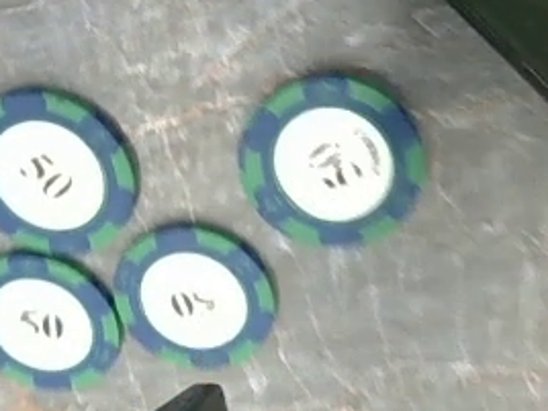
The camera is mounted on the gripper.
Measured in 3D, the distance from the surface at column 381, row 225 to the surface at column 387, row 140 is 0.021m.
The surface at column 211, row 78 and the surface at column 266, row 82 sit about 0.012m from each other.
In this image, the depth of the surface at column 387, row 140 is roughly 0.195m.
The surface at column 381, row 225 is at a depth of 0.204m.
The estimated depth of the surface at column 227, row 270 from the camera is 0.220m.
